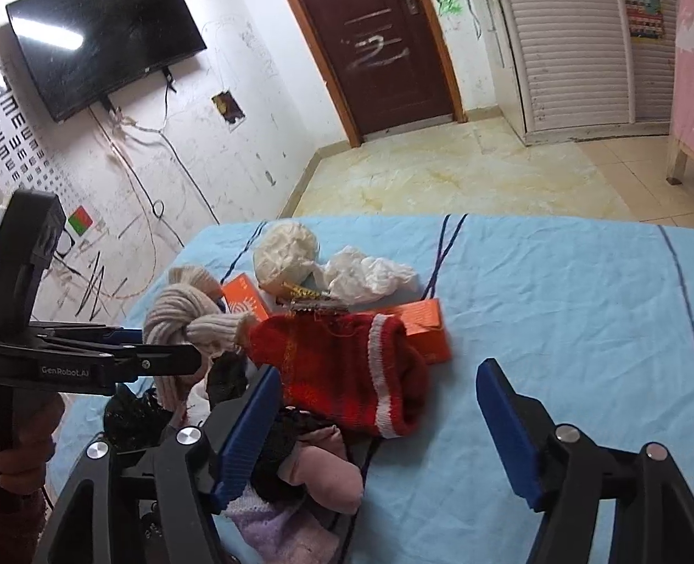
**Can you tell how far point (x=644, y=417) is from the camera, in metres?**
0.10 metres

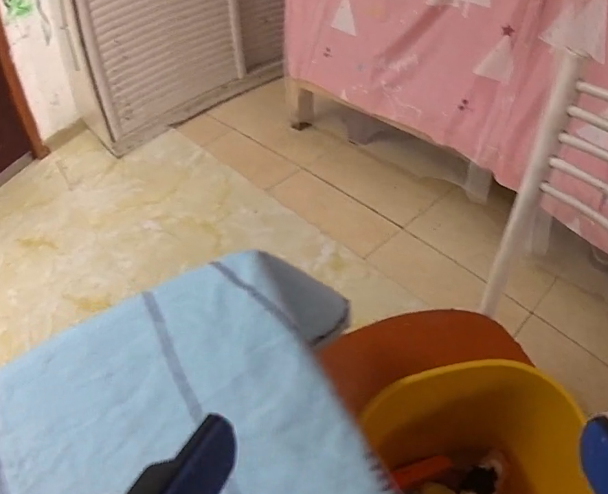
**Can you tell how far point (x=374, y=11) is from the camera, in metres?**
1.24 metres

